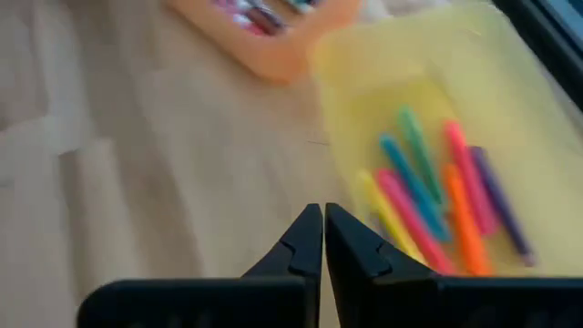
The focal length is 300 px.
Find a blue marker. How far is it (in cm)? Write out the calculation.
Location: (424, 201)
Edges: (385, 134), (445, 239)
Size in the image = sqrt((445 - 385)^2 + (239 - 134)^2) = 121 px
Physical size: about 8.5 cm
Depth = focal length * physical size / size in the image = 300 * 8.5 / 121 = 21.1 cm
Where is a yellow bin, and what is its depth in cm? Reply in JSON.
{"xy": [442, 60], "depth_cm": 22.7}
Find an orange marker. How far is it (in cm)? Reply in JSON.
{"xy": [475, 254], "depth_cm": 19.0}
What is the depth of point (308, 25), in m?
0.20
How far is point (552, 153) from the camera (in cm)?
21.7
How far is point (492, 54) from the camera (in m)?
0.21
